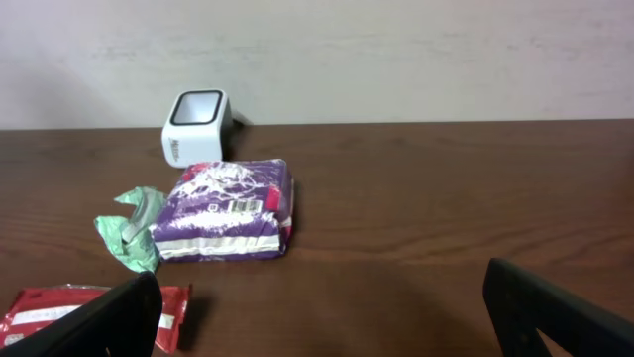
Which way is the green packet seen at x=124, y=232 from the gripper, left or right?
left

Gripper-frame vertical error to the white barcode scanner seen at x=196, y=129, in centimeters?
6.0 cm down

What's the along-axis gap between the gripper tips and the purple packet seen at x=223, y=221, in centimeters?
around 18.4 cm

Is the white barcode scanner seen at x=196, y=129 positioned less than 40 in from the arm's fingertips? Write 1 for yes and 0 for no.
1

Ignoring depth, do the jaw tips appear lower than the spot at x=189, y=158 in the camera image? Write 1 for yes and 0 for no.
1

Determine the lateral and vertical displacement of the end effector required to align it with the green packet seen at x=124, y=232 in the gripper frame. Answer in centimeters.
18.3 cm left and 10.4 cm down

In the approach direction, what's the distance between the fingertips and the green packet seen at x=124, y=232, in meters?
around 0.183 m

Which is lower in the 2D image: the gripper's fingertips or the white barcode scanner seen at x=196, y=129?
the gripper's fingertips

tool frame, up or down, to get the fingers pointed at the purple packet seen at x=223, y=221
down

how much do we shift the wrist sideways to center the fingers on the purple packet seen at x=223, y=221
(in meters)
0.086 m left

